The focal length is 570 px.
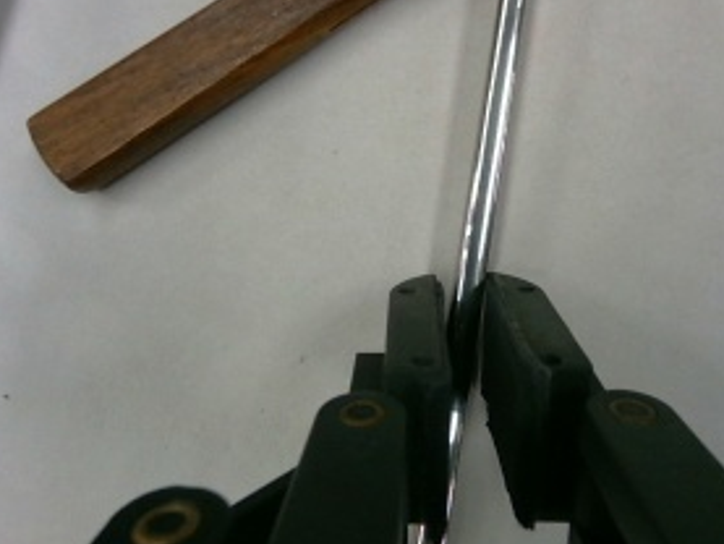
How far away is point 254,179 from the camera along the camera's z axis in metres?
0.116

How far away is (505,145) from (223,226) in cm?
5.8

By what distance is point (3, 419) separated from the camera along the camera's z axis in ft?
0.401

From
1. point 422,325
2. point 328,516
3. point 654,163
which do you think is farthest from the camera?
point 654,163

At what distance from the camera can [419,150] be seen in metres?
0.112

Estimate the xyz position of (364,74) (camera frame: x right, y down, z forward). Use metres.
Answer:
(0.001, -0.039, 0.114)

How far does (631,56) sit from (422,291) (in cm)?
6.5

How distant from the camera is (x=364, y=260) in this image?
11.3 cm

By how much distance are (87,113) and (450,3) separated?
72 millimetres

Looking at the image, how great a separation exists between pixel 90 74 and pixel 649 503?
0.407 feet

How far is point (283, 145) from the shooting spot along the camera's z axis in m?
0.115

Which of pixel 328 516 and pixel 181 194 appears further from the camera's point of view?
pixel 181 194

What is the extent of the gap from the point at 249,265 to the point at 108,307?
30 mm

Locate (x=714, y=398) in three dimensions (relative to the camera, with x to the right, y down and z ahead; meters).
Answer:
(0.069, 0.025, 0.104)

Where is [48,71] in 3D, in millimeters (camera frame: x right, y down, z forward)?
(-63, -41, 122)

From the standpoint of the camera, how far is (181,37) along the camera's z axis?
0.108m

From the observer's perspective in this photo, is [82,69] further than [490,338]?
Yes

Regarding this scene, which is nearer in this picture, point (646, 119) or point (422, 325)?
point (422, 325)

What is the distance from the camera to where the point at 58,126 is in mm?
110

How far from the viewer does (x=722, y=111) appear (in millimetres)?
104

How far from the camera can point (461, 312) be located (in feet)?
0.323

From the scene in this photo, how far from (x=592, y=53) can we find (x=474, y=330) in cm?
6.0

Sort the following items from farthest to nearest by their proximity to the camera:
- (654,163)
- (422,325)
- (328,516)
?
(654,163) → (422,325) → (328,516)
